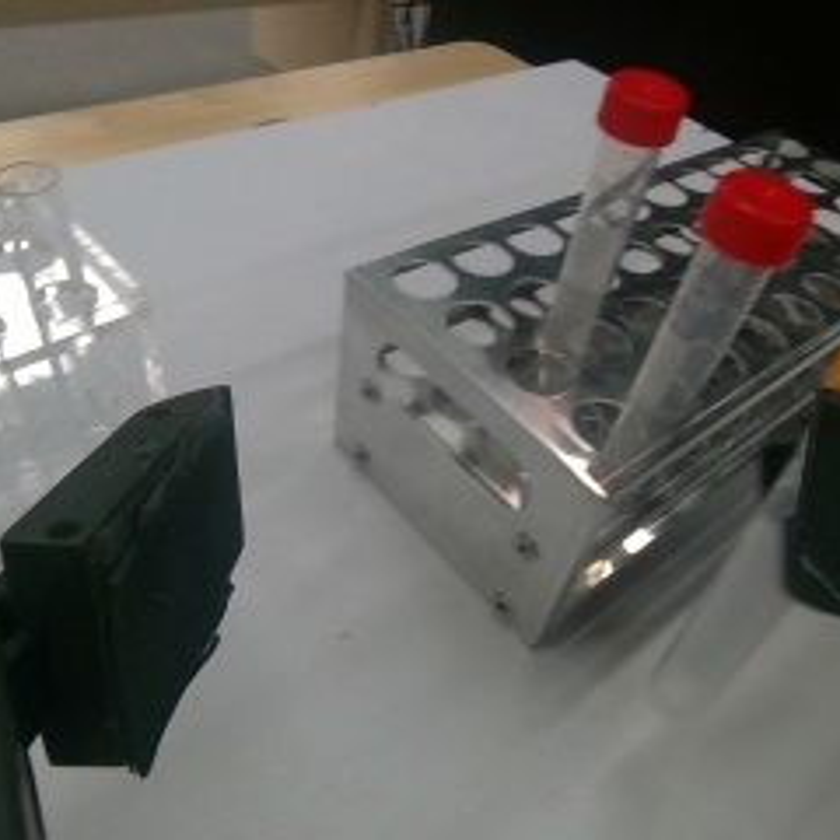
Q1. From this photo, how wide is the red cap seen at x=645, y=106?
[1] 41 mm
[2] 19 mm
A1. 2

